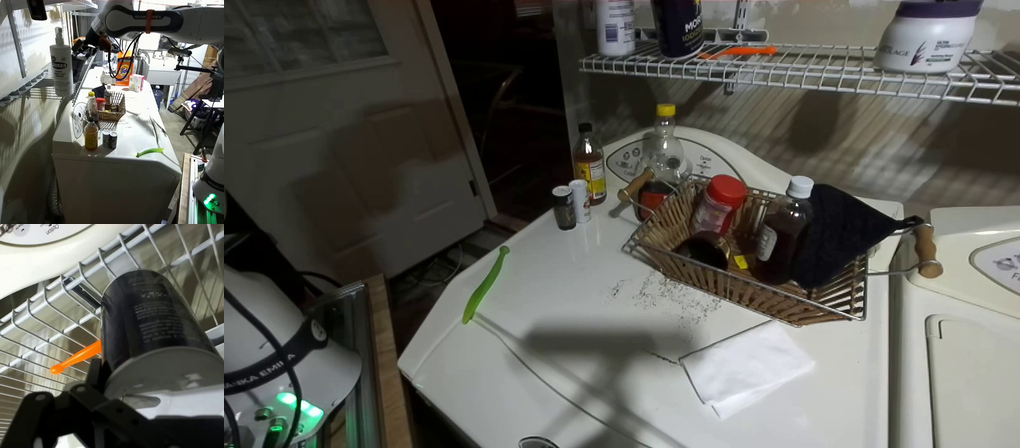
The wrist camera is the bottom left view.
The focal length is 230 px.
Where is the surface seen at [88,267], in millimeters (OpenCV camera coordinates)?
(-24, -72, 241)

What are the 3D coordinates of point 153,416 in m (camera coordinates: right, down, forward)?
(0.027, 0.052, 0.146)

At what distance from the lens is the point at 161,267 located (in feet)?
0.817

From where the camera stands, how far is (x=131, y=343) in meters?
0.135

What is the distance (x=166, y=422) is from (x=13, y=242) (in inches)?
16.51

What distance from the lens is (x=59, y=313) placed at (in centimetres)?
27.3

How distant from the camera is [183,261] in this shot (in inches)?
9.74

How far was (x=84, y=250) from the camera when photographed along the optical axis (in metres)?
0.387

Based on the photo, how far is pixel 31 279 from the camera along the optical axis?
452 millimetres

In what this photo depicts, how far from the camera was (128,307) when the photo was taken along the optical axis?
0.166m

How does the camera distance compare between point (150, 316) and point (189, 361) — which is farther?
point (150, 316)

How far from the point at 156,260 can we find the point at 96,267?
6.4 centimetres

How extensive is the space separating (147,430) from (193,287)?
0.250 meters

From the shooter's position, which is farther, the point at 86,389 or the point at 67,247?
the point at 67,247

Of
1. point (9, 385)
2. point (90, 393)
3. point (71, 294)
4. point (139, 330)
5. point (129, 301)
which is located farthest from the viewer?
point (9, 385)

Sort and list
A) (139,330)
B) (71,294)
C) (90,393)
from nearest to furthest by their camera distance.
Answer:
(90,393) < (139,330) < (71,294)

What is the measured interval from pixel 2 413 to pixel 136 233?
40.4 centimetres

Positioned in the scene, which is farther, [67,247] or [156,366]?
[67,247]

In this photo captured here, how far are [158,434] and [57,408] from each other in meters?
0.054

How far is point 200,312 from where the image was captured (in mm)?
340

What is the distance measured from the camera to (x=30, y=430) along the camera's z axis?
0.087 meters

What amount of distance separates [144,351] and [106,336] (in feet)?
0.145

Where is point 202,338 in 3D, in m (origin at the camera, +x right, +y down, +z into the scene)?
(0.056, 0.002, 0.138)
